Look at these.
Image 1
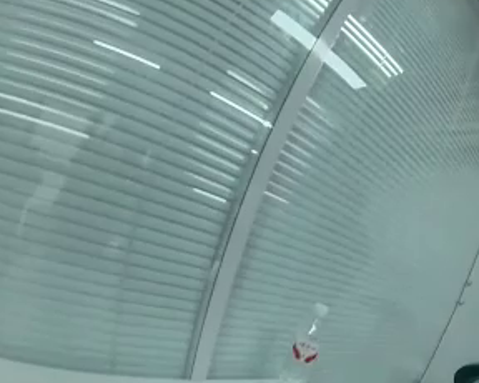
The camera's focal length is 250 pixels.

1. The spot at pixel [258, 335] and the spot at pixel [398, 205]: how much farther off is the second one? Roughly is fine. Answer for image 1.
4 inches
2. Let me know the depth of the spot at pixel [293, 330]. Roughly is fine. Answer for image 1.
21 inches
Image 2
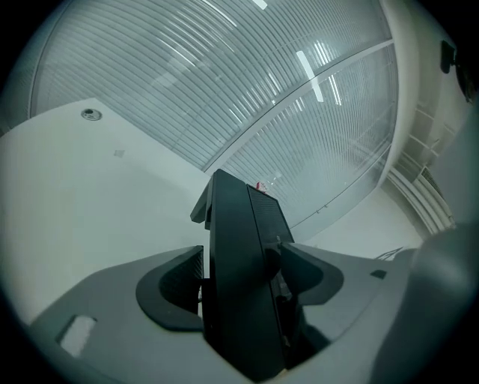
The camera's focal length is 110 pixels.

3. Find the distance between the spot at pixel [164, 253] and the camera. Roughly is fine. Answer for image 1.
18 inches
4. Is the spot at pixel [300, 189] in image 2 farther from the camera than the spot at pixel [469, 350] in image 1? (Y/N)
N
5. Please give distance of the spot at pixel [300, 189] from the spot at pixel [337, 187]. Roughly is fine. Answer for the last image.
18 inches
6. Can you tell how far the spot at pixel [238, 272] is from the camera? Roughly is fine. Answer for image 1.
19 inches
